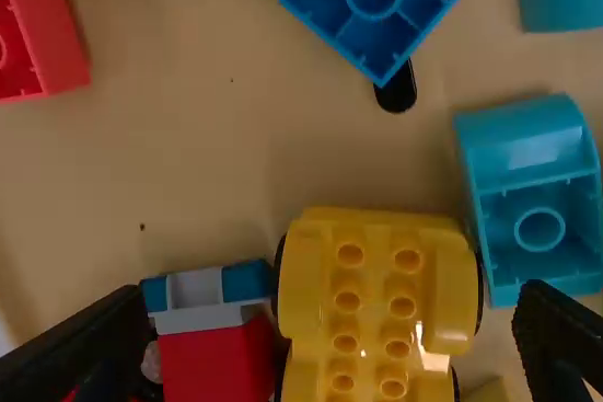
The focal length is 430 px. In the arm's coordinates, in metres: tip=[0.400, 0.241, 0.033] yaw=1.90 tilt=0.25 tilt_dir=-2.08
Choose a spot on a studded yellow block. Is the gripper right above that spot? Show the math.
Studded yellow block: pixel (380, 301)
Spot straight below the gripper: (348, 247)
Offset right in the picture ≈ 0.009 m
Offset up in the picture ≈ -0.016 m
Picture right, in the arm's axes = (cos(yaw), sin(yaw)) = (cos(1.90), sin(1.90)) = (-0.323, 0.946)
Picture up, in the arm's axes = (-sin(yaw), cos(yaw)) = (-0.946, -0.323)
Move = offset right * picture right + offset up * picture up = 0.009 * (-0.323, 0.946) + (-0.016) * (-0.946, -0.323) = (0.012, 0.014) m
New position = tip + move = (0.400, 0.241) + (0.012, 0.014) = (0.412, 0.255) m
Length of the move = sqrt(0.012^2 + 0.014^2) = 0.018 m
Lined up (within 0.02 m)? 0.018 < 0.02, so yes
